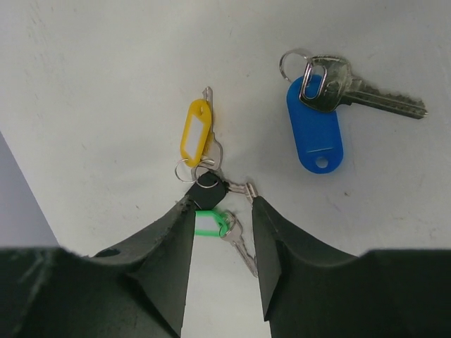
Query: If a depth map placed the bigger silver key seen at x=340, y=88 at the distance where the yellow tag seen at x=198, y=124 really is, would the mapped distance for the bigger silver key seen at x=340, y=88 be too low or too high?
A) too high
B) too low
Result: A)
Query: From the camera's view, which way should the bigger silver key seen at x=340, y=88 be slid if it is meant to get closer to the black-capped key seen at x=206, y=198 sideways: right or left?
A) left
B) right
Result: A)
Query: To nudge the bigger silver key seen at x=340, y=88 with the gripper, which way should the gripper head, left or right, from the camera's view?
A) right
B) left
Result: A)
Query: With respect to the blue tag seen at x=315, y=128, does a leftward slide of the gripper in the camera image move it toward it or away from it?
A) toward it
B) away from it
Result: B)
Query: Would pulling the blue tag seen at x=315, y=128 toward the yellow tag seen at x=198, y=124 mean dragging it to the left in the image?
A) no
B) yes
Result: B)
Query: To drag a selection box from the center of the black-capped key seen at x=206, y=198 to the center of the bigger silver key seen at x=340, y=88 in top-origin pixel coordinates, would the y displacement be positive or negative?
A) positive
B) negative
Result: B)
